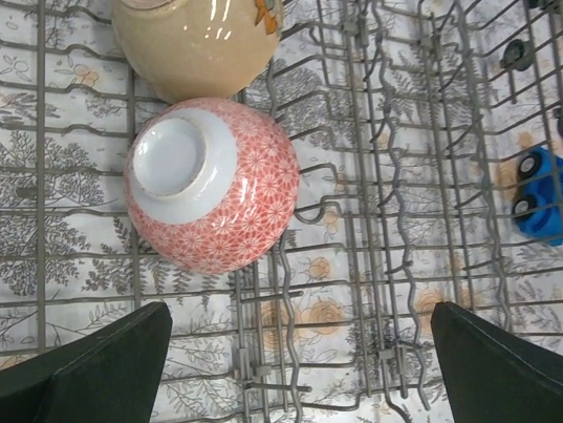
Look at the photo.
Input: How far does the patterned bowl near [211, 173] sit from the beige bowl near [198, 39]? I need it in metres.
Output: Estimated: 0.09 m.
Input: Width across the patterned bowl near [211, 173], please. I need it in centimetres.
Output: Approximately 10 cm.
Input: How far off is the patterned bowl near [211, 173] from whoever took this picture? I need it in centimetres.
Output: 25 cm, roughly.
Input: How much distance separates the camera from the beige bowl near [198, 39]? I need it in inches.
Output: About 10 in from the camera.
